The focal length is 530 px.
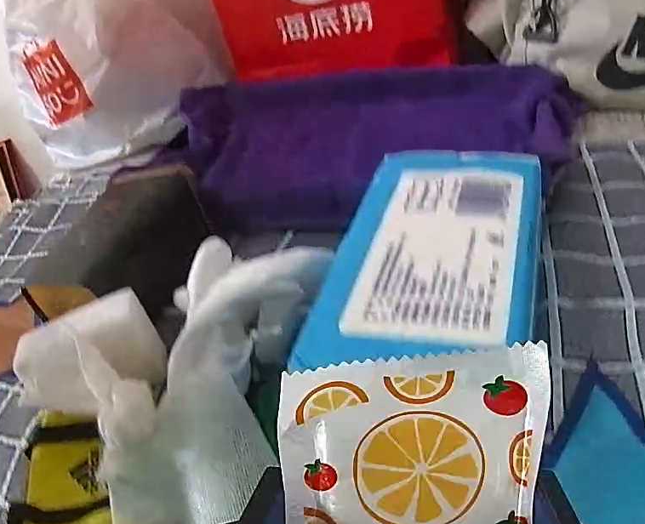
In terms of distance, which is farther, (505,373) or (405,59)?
(405,59)

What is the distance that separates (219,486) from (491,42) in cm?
44.6

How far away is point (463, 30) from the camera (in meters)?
0.49

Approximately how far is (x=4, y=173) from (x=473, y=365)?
3.211ft

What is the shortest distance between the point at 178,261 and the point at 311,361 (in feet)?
0.60

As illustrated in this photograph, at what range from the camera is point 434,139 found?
41.4 cm

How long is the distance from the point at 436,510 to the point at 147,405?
0.15m

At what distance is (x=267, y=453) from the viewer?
7.73 inches

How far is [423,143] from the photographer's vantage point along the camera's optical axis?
413 mm

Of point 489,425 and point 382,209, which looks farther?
point 382,209

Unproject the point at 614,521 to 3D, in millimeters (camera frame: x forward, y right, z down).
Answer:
(157, 109, 96)

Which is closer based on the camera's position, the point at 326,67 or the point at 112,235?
the point at 112,235

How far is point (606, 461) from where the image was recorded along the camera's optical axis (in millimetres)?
179

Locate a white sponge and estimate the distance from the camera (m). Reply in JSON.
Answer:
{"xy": [94, 356], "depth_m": 0.240}

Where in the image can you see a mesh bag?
(179,484)

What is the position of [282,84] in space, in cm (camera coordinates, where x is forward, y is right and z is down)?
(52.0, -4.6, -18.3)

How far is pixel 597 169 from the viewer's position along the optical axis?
341 millimetres

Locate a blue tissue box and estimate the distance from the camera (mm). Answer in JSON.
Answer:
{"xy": [442, 263], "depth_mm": 215}

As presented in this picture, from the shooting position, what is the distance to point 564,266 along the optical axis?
10.73 inches

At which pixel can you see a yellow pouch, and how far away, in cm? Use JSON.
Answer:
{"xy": [64, 509], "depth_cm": 21.0}

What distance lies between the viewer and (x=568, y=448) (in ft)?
0.62
